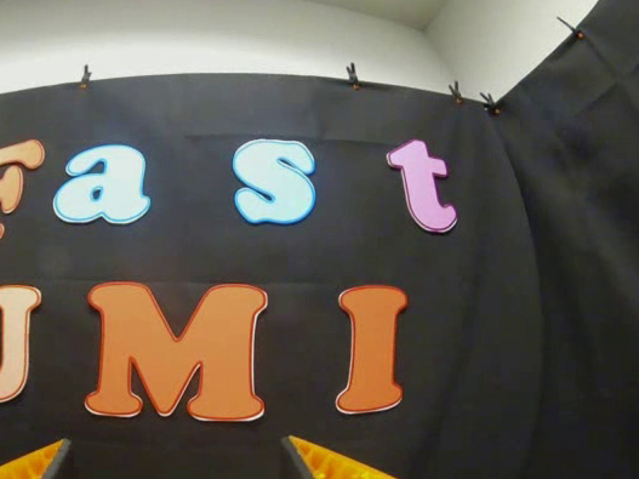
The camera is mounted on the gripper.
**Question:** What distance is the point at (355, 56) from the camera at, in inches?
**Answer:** 55.1

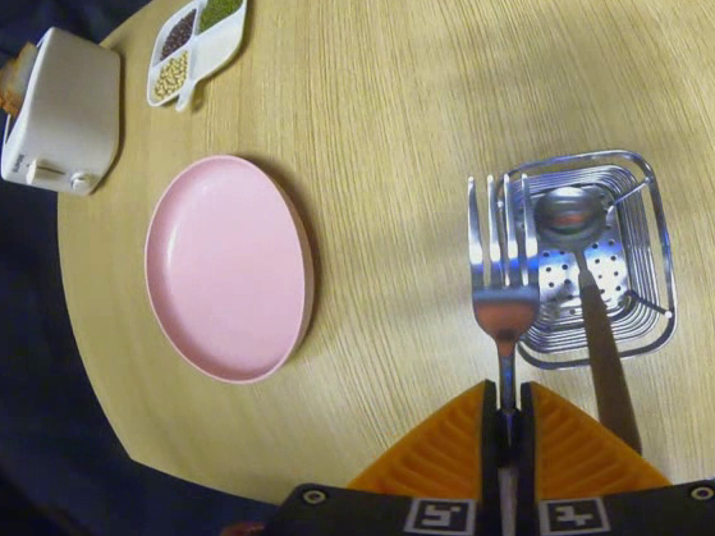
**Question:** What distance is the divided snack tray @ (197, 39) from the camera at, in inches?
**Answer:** 15.6

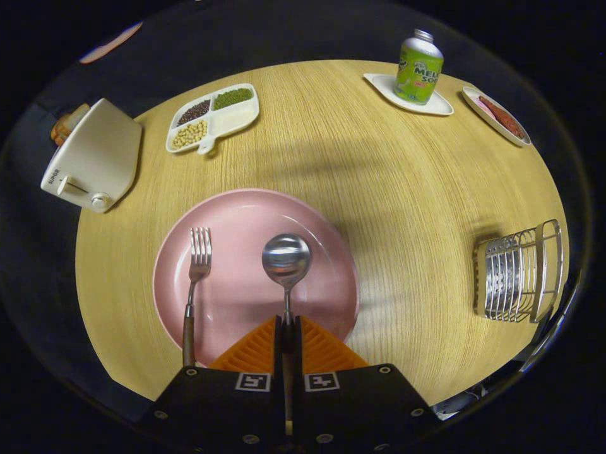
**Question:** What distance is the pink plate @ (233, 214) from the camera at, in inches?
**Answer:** 8.3

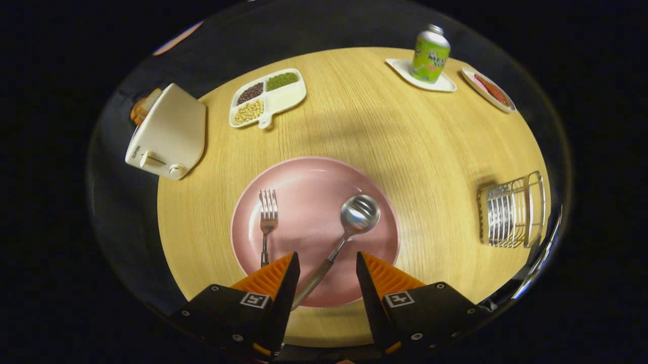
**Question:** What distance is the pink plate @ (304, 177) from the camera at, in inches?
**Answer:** 8.5

